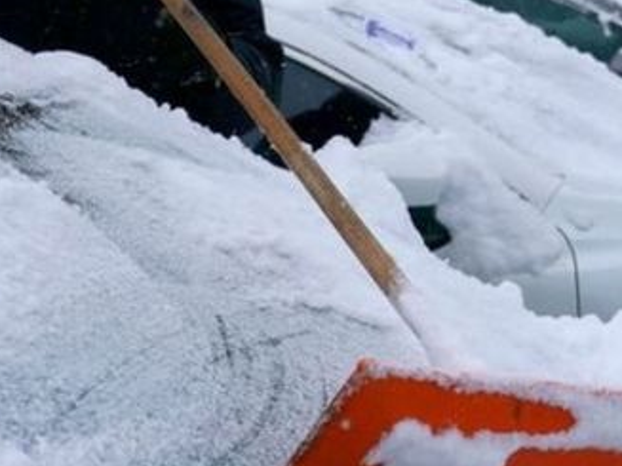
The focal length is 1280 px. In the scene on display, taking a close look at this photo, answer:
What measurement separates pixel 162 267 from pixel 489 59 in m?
2.71

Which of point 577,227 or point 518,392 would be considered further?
point 577,227

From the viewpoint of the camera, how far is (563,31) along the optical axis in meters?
6.40

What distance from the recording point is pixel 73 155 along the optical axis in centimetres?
182

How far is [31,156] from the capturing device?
1.74 metres

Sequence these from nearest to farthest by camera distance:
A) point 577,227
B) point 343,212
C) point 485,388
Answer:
point 485,388
point 343,212
point 577,227

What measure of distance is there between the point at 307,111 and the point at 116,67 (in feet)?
2.20

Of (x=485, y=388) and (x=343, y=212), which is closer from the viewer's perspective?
(x=485, y=388)

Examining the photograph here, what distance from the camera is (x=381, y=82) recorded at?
3.29 meters

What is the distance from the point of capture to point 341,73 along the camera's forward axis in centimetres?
324

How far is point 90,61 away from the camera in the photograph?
7.13 feet

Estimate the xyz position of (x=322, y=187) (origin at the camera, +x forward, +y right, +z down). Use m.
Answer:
(1.77, 0.02, -0.06)

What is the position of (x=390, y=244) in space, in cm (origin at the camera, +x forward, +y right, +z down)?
(222, 14, 2)

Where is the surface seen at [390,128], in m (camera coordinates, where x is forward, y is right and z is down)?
(3.19, 0.20, -0.26)

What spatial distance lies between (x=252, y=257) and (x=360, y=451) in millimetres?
534

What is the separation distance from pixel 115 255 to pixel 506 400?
53 centimetres

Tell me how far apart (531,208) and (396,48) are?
37.5 inches

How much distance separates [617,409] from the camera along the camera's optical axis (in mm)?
1469

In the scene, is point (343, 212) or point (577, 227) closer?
point (343, 212)

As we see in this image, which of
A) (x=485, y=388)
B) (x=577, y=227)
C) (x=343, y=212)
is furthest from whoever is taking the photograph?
(x=577, y=227)

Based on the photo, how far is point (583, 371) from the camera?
74.6 inches

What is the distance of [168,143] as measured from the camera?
2.09 meters

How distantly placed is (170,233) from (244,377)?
0.33m
